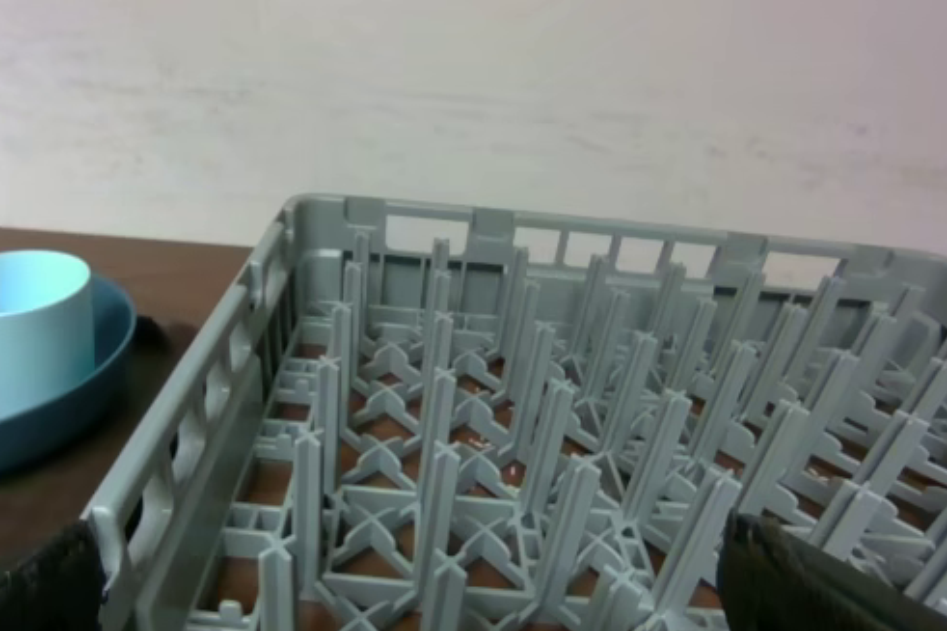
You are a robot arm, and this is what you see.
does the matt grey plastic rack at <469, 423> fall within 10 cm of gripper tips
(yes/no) No.
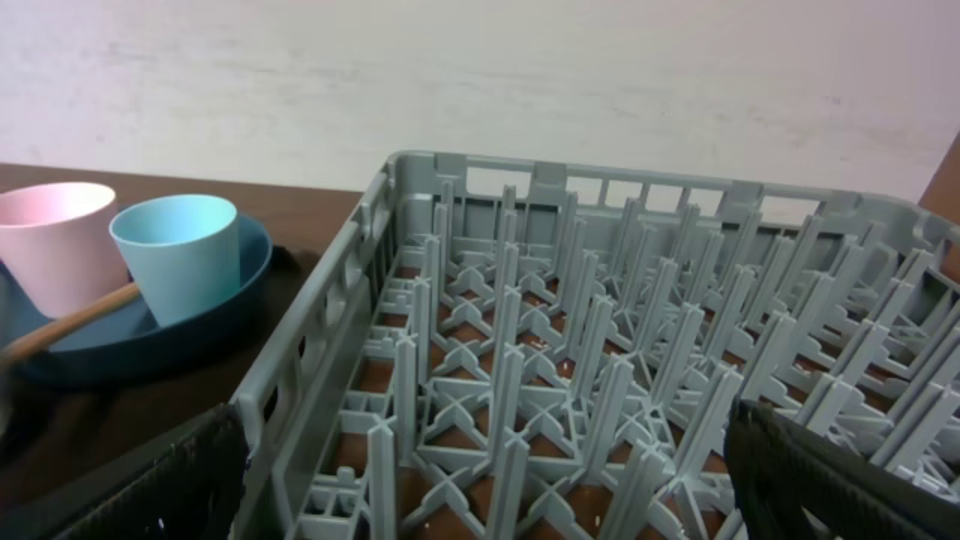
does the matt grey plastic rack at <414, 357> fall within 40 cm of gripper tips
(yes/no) Yes.
